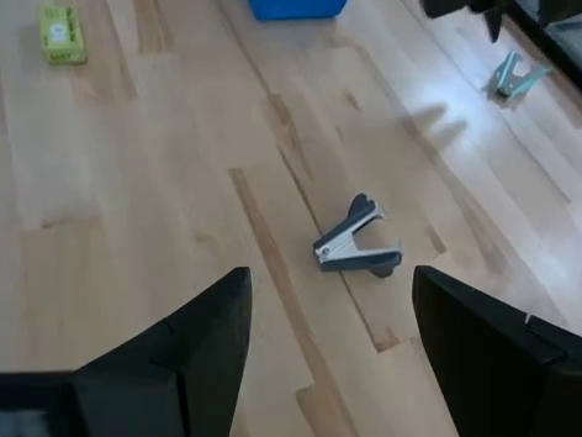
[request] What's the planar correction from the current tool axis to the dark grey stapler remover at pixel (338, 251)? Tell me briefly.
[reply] The gripper should go 1.2cm right and 5.4cm down.
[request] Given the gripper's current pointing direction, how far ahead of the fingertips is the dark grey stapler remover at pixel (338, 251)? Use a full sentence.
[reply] The axial distance from the jaws to the dark grey stapler remover at pixel (338, 251) is 14.2cm.
